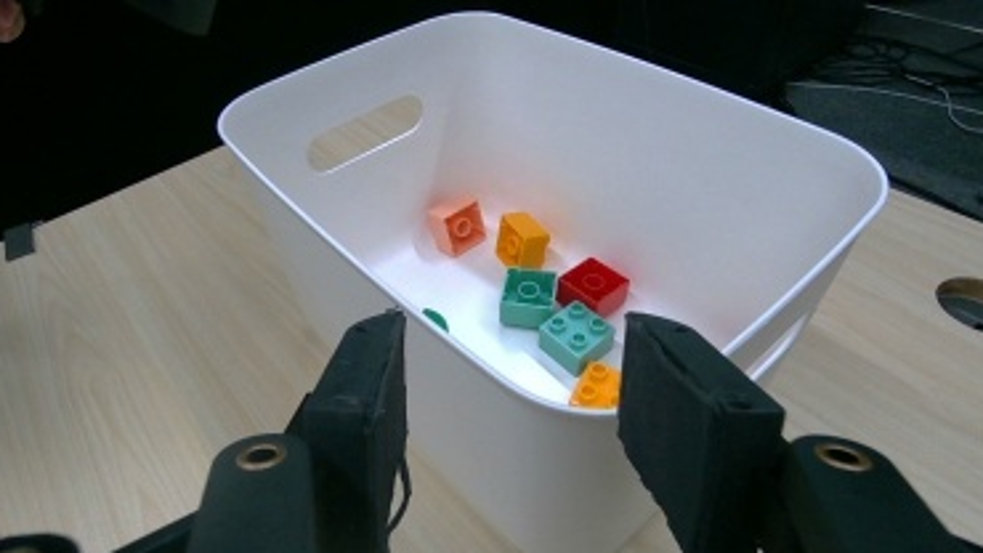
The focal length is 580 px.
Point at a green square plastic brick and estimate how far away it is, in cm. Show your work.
Position in the image: (575, 333)
Opposite edges: (552, 313), (597, 358)
Size in the image = sqrt((597 - 552)^2 + (358 - 313)^2) = 64 px
Physical size: about 3.6 cm
Depth = focal length * physical size / size in the image = 580 * 3.6 / 64 = 32.6 cm
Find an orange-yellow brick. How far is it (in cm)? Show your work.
Position in the image: (522, 240)
Opposite edges: (523, 214), (523, 267)
Size in the image = 267 - 214 = 53 px
Physical size: about 3.5 cm
Depth = focal length * physical size / size in the image = 580 * 3.5 / 53 = 38.3 cm
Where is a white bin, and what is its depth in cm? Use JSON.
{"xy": [681, 184], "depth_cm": 29.6}
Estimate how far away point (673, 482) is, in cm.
8.1
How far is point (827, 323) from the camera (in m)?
0.353
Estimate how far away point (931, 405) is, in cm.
31.0
